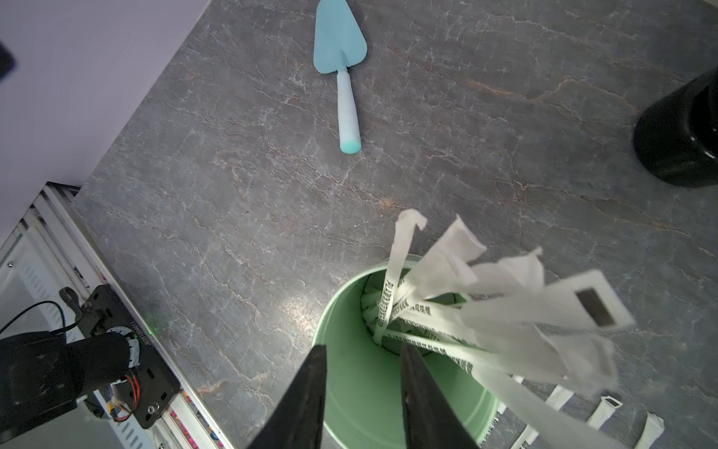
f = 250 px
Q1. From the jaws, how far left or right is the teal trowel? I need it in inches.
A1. left: 1.2 inches

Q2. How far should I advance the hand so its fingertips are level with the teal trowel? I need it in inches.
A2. 12.8 inches

